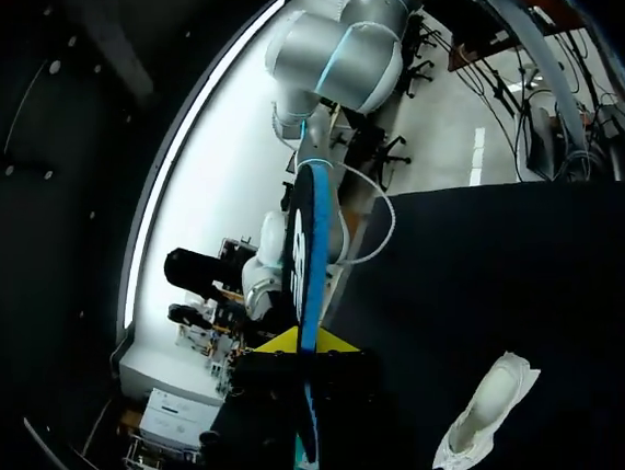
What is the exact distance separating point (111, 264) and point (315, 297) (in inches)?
138.88

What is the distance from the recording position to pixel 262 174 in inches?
119.93

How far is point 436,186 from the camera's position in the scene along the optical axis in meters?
1.698

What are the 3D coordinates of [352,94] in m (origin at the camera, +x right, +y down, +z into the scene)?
(0.055, -0.190, 0.268)

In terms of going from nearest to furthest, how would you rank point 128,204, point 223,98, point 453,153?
point 453,153 → point 128,204 → point 223,98

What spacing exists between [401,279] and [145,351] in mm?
4012

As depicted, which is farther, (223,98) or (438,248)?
(223,98)

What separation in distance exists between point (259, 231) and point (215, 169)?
108.0cm

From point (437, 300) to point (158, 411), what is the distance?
338.9 centimetres

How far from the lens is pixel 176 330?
9.450ft

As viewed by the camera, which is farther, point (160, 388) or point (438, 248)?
point (160, 388)

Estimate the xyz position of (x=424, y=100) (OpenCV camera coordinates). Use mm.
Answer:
(1344, -1620, 2199)

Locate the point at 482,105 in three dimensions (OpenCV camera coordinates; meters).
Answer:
(1.421, -1.086, 1.313)

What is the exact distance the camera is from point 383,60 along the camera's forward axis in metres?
0.229

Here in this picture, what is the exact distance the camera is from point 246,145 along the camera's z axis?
296.4cm

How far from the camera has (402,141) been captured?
7.645ft

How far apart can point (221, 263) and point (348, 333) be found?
5.490ft

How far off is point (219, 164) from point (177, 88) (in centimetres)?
133.2

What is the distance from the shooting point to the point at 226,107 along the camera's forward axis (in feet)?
9.310

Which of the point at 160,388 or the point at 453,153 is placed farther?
the point at 160,388

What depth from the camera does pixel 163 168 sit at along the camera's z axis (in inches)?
94.36

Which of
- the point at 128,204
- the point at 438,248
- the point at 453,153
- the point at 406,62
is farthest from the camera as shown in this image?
the point at 128,204

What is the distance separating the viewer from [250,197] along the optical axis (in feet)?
9.946
